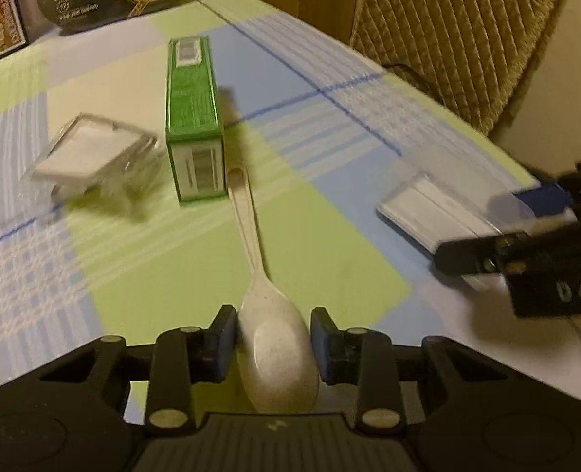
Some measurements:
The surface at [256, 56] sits 32.5 centimeters from the camera.
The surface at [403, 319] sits 17.9 centimeters from the camera.
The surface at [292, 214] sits 21.5 centimeters from the camera.
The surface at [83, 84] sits 29.0 centimeters from the camera.
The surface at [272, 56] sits 32.7 centimeters from the camera.
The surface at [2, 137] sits 24.5 centimeters from the camera.
